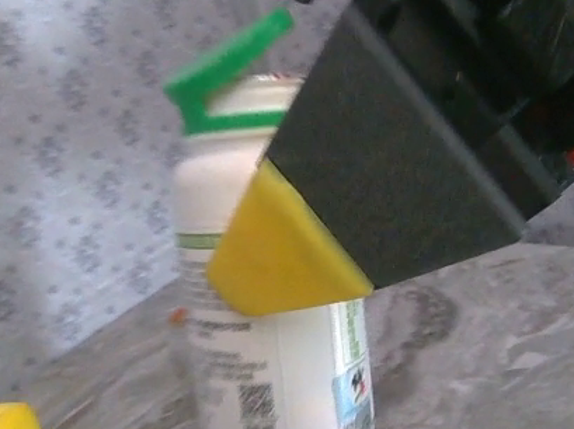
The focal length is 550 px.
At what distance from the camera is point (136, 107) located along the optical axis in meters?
0.748

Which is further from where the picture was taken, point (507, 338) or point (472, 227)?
point (507, 338)

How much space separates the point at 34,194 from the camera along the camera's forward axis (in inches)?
25.50

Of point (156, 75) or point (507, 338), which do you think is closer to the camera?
point (507, 338)

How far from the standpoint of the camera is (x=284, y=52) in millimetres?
861

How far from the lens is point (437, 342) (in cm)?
53.7

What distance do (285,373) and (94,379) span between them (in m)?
0.539

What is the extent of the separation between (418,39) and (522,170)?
0.036 m

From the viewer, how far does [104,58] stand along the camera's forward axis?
709 millimetres

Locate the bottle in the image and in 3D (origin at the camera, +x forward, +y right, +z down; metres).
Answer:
(268,356), at (0.136, -0.004, 0.035)

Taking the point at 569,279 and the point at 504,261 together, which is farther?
the point at 504,261

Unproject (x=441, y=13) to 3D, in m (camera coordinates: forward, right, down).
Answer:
(0.115, 0.033, -0.042)

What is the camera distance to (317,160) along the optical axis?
0.371 feet

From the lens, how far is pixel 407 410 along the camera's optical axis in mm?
459

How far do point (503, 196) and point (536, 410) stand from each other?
384 millimetres

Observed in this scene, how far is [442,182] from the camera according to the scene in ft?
0.362

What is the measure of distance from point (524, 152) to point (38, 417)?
1.929 feet

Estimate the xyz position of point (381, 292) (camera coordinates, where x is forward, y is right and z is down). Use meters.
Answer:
(0.648, 0.112, 0.092)
